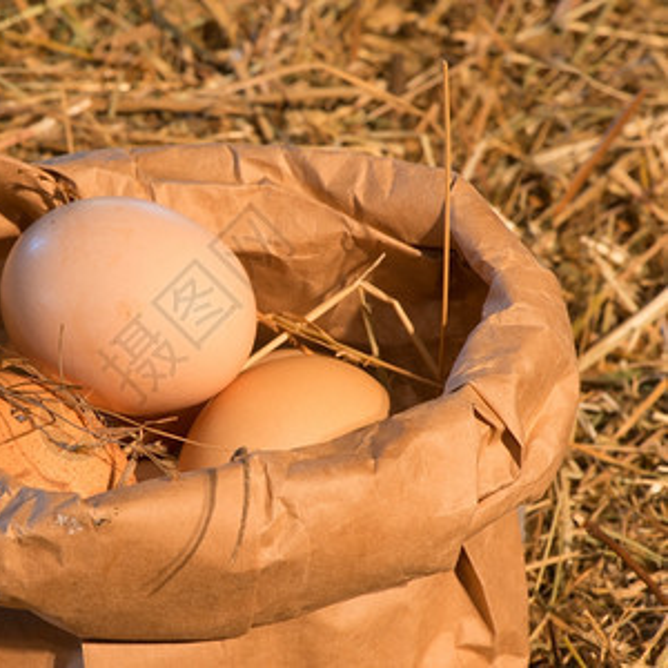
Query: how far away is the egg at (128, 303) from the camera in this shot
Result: 42.8 cm.
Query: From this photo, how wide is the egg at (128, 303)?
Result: 4.7 cm.
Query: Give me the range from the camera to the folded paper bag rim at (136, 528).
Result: 36.9 cm.
